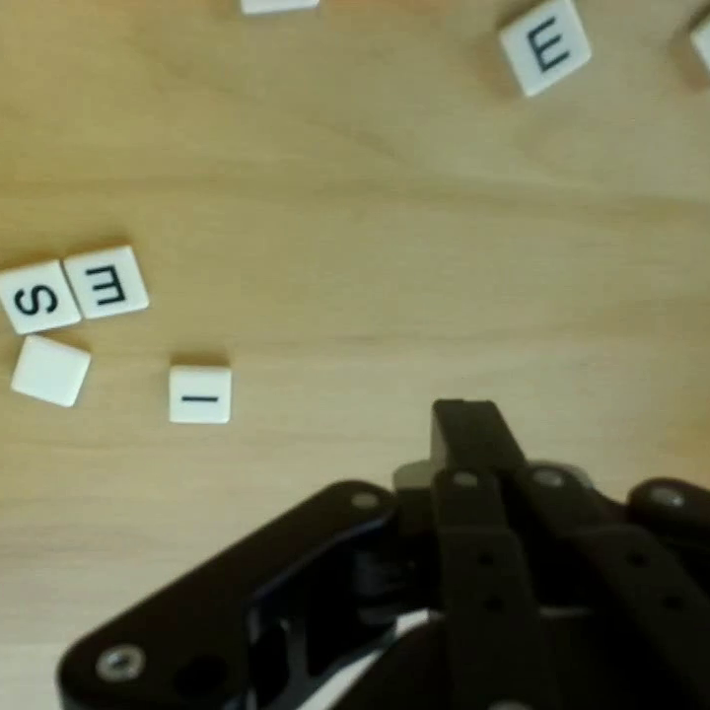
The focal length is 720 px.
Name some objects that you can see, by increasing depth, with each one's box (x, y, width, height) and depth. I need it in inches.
- blank white tile: [500, 0, 93, 97]; 7.3 in
- blank white tile: [63, 247, 87, 72]; 8.0 in
- blank white tile: [11, 335, 80, 72]; 8.4 in
- blank white tile: [170, 366, 62, 58]; 8.9 in

